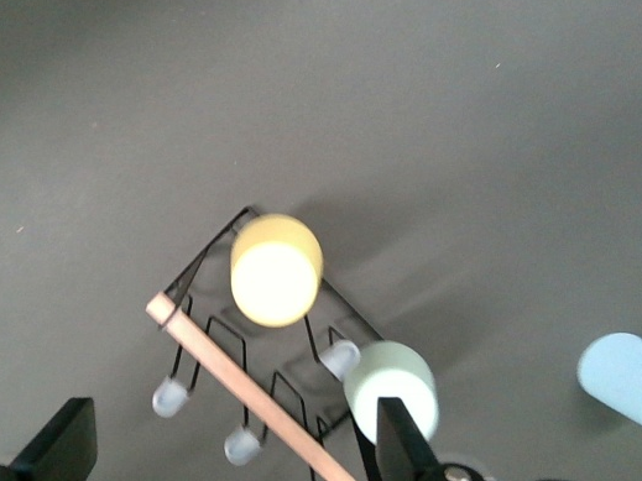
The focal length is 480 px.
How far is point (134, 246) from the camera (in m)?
0.474
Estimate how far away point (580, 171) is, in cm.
45.5
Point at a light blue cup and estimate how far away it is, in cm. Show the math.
Location: (615, 376)
Edge pixels: (613, 333), (613, 409)
Span in the image = 409 - 333 = 76 px
True span: about 7.7 cm
Distance = focal length * true span / span in the image = 480 * 7.7 / 76 = 48.6 cm
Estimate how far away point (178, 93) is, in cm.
44.3
